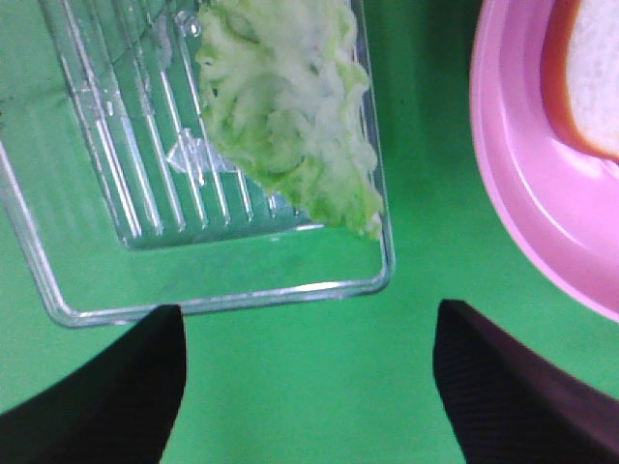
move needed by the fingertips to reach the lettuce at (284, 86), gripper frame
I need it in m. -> left: 0.008 m; up: 0.051 m; forward: 0.097 m
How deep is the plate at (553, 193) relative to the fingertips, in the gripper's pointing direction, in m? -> 0.079 m
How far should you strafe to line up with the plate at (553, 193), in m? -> right: 0.099 m
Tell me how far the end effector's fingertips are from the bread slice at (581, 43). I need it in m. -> 0.132 m
